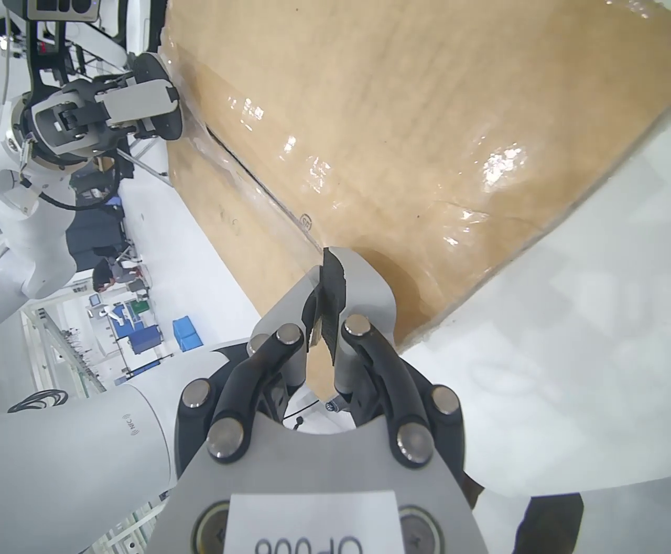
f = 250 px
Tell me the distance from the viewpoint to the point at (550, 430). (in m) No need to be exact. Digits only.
0.22
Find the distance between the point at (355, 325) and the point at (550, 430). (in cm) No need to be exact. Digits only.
28
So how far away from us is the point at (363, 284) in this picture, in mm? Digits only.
99
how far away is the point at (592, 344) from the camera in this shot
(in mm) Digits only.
178
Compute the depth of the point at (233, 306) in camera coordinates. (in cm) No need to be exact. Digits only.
214
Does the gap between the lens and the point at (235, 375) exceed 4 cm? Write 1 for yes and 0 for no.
1
